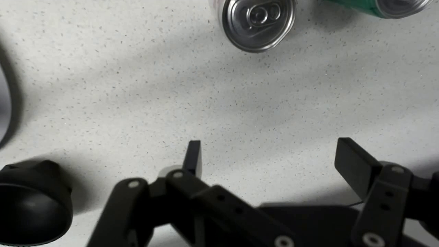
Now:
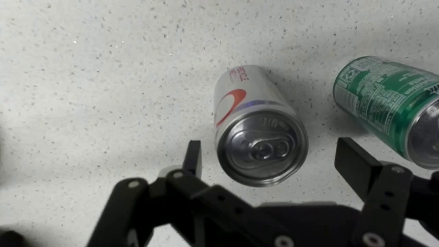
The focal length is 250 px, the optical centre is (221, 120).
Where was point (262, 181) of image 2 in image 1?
[262, 48]
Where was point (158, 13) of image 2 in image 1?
out of view
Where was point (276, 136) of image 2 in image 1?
[269, 0]
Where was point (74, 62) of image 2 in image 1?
out of view
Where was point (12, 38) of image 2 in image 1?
out of view
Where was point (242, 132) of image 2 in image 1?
[241, 0]
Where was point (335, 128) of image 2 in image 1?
[320, 23]
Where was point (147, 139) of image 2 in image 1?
[154, 54]
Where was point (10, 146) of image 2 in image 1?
[31, 77]
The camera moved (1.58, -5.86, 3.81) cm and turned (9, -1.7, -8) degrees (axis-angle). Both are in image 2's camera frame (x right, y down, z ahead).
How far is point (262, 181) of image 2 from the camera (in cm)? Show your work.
Match in image 1: (262, 48)
Lens distortion: small
With the camera's turn undone = (262, 48) rotated by (-9, 1.7, 8) degrees = (275, 95)
Disparity in y = 95 − 181 = -86 px
Pixels from centre = 95 − 120 = -25 px
Depth = (focal length × move down − pixels from centre × move ahead) / disparity = (250 × (-5.86) − (-25) × 3.81) / (-86) = (-1465 − (-95.25)) / (-86) = -1369.75 / (-86) = 15.9 cm
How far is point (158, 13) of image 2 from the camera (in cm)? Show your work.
Match in image 1: out of view, so can't triangulate
Estimated depth ≈ 21.0 cm
